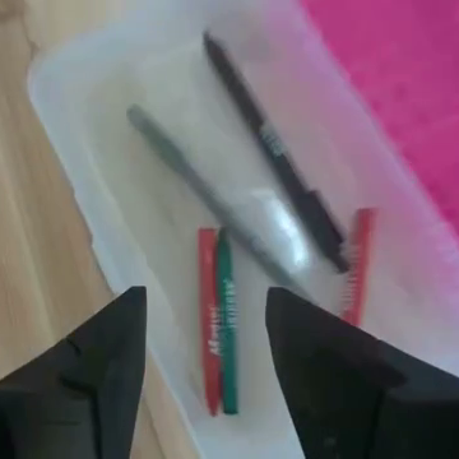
If the photo is flipped horizontally, on which side of the black pen @ [270, 140] would the grey pen @ [198, 185] appear: left or right?
A. left
B. right
Answer:
B.
A gripper sweeps horizontally across the image from the right edge to the left edge. Which does it pass first, the grey pen @ [198, 185] or the black pen @ [270, 140]?
A. the grey pen
B. the black pen
Answer:
B.
